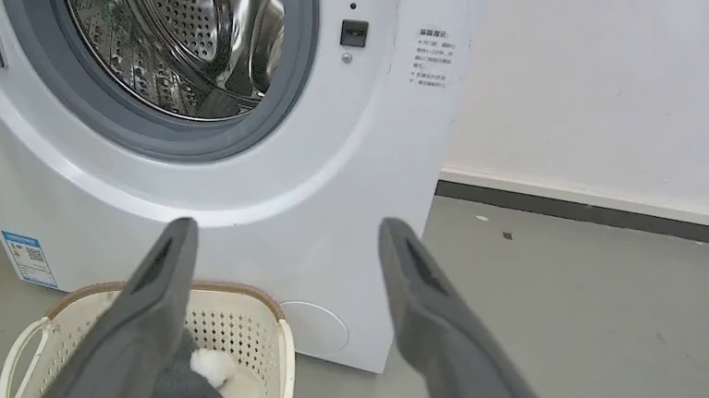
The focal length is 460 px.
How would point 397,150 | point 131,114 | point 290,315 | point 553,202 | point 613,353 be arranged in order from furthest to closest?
point 553,202 → point 613,353 → point 290,315 → point 131,114 → point 397,150

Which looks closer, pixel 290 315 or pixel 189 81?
pixel 290 315

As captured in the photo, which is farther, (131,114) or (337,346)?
(337,346)

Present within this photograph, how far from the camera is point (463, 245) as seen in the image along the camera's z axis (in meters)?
0.945

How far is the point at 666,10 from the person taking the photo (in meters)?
0.810

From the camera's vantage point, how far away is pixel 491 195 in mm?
1035

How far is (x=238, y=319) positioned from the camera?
59.1cm

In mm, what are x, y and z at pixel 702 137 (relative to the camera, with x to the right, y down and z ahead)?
(633, -113, 924)

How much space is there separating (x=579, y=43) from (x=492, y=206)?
0.366 meters

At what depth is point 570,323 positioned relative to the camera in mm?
812

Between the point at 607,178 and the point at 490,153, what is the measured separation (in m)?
0.230

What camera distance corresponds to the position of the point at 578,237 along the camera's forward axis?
101.0cm

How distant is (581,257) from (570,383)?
1.032 feet

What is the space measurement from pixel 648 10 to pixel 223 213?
76.6cm

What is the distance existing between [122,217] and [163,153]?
11.8 centimetres

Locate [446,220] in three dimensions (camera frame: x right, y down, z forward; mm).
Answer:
(189, 46, 1005)

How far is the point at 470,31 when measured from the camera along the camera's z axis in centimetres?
37.4

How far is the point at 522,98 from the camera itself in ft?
2.997

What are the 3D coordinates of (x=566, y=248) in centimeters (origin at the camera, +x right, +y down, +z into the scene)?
(41.6, 10.0, 97.5)

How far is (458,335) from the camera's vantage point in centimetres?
8.2

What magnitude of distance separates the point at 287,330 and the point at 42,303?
1.541ft

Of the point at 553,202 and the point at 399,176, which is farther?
the point at 553,202

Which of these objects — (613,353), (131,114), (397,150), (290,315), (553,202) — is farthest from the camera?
(553,202)
